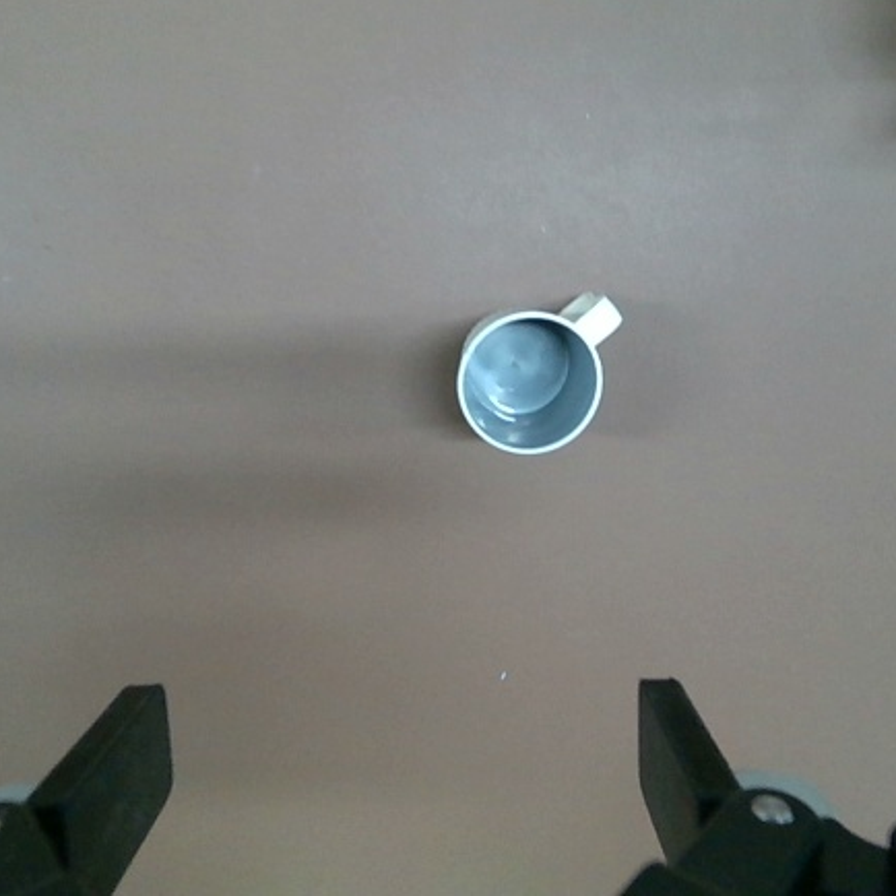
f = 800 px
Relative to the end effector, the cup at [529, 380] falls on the right.
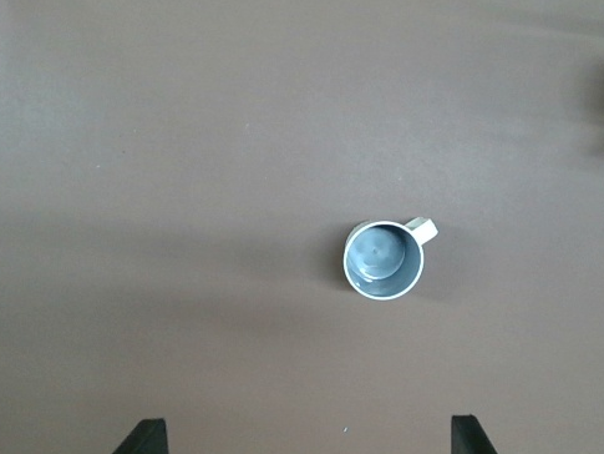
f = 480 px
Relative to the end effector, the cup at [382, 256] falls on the right.
